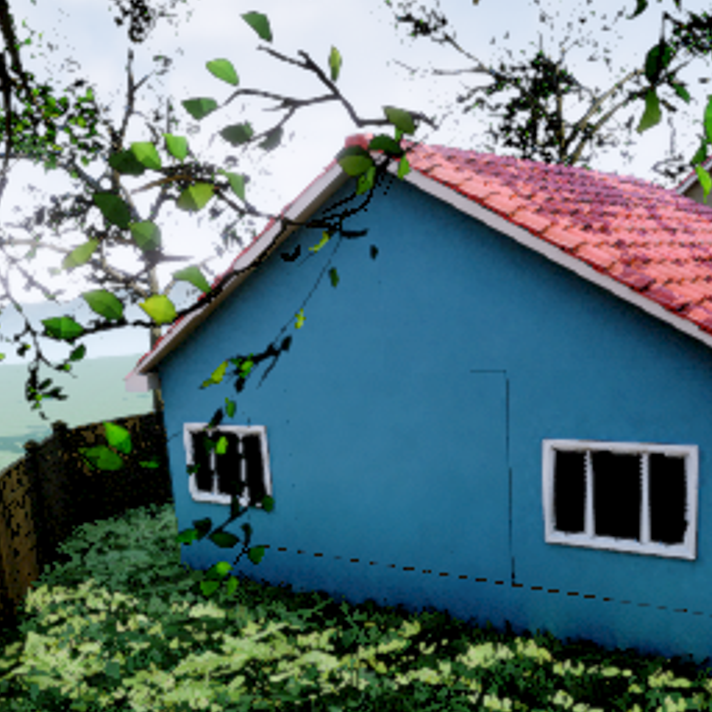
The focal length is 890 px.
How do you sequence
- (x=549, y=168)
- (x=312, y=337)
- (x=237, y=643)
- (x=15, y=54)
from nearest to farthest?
(x=15, y=54)
(x=237, y=643)
(x=312, y=337)
(x=549, y=168)

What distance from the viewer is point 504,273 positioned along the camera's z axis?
11.9 meters

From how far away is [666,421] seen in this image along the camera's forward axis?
10.8 metres

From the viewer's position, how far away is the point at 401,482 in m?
13.2

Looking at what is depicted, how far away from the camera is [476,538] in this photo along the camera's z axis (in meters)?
12.5

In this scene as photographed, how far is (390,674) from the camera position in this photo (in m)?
11.1

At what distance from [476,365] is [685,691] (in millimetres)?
4954

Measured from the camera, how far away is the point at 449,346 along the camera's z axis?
41.1 feet

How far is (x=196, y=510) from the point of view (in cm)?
1607

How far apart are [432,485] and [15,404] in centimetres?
4697

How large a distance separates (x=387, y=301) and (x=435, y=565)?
395 cm

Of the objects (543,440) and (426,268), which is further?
(426,268)

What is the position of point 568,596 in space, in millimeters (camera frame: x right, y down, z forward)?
(2896, 3302, 11727)

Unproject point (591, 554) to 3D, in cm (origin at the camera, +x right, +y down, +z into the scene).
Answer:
(311, 267, 1149)

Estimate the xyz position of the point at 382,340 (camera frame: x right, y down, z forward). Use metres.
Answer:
(0.39, -0.14, 13.22)

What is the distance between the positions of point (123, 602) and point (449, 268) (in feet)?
26.2

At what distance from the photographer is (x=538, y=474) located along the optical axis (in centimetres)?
1187

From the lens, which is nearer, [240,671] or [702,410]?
[702,410]

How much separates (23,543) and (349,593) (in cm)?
607

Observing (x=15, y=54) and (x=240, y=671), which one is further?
(x=240, y=671)

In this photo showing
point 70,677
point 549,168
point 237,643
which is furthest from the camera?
point 549,168

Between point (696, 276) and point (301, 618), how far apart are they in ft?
25.1

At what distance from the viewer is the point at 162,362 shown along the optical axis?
16168mm
